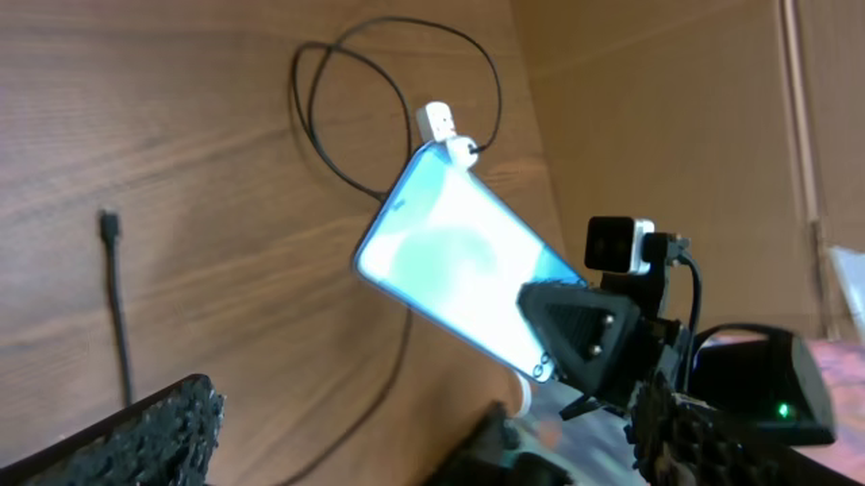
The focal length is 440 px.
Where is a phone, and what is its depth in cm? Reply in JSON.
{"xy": [452, 254], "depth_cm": 22.4}
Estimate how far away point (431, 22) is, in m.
0.705
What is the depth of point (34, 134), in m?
0.319
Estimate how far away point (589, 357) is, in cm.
26.7
